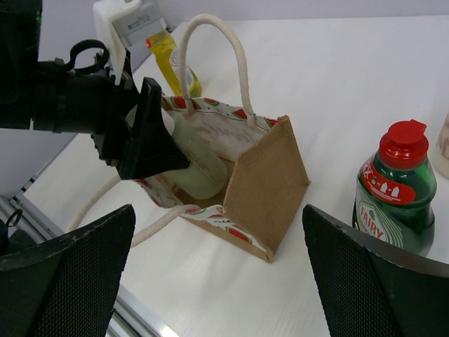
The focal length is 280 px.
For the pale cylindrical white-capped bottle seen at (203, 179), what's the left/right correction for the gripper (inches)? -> 0.9 in left
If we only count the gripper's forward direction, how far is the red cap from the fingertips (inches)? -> 2.0 in
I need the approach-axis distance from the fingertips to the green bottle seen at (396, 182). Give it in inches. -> 1.7 in
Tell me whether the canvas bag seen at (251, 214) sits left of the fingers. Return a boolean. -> false
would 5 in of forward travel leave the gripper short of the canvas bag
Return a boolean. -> false
